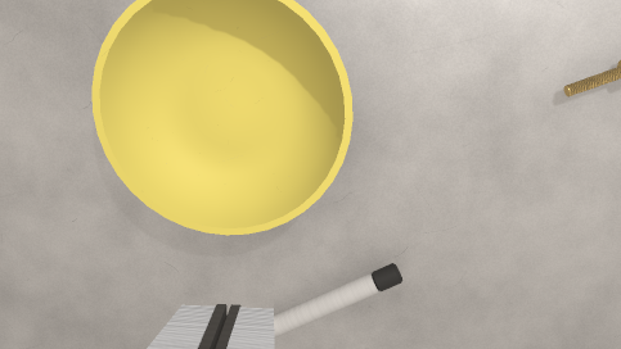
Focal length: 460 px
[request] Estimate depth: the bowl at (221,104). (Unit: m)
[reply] 0.197 metres
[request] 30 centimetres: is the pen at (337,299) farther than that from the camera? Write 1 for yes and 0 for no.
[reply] 0
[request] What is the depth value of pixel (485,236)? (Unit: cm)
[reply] 21.3 centimetres
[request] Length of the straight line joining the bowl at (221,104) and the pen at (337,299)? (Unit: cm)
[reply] 10.4 centimetres
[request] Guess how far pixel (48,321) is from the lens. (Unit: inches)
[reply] 9.4 inches
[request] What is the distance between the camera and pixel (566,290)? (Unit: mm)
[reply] 220 millimetres
